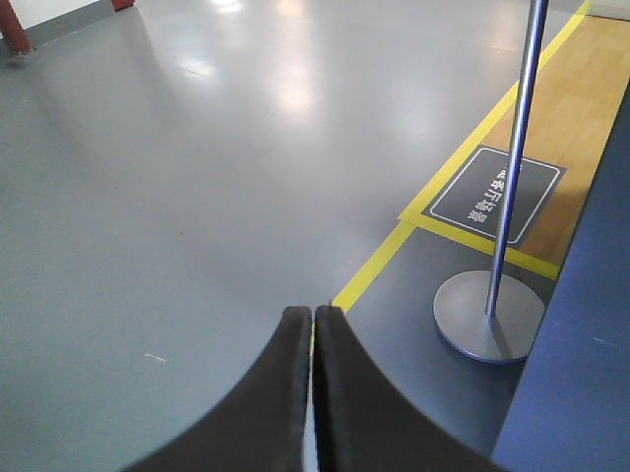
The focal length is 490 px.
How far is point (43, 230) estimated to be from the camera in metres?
1.650

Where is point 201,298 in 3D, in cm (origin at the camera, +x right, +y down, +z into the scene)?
(-31.8, 21.8, 137.0)

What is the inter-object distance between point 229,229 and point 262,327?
412mm

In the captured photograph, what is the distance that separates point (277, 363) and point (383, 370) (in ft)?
3.748

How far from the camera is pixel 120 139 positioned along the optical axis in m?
2.044

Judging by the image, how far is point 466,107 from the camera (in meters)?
2.000

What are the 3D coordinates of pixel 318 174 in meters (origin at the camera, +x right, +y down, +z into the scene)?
(0.015, -0.169, 1.755)

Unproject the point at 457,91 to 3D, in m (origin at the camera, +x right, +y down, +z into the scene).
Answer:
(0.616, -0.560, 2.107)

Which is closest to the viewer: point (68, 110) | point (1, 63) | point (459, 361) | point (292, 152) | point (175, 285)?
point (459, 361)

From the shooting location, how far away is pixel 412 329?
123.8 cm

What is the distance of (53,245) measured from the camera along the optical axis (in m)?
1.591

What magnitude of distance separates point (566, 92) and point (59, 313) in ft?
6.632

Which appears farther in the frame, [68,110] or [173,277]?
[68,110]

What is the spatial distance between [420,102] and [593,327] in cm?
165.1

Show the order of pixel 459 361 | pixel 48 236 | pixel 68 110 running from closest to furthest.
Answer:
pixel 459 361 → pixel 48 236 → pixel 68 110

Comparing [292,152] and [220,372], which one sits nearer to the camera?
[220,372]

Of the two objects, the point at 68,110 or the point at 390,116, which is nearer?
the point at 390,116

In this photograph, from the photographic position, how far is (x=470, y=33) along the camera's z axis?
2.524 metres

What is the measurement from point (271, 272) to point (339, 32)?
1.740 m

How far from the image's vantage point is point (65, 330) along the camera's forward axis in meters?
1.327

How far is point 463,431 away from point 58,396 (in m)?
0.941

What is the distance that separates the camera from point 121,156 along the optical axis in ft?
6.380

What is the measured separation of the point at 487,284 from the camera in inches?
50.70
